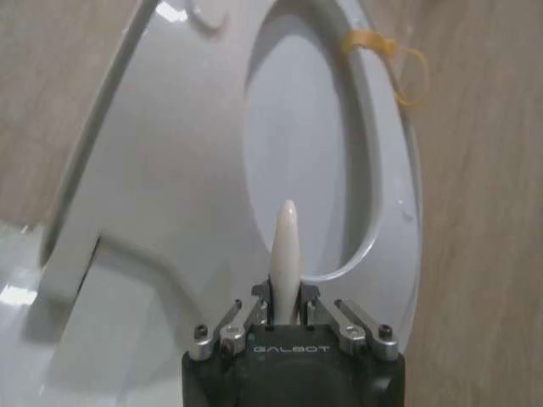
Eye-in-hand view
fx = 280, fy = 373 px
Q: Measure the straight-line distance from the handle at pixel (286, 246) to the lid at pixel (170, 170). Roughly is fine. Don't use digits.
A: eleven centimetres
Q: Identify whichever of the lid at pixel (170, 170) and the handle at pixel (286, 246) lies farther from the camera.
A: the lid
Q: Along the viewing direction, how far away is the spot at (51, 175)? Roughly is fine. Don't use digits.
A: forty-five centimetres
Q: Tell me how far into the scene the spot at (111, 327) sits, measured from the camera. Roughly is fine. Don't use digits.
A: twenty-two centimetres
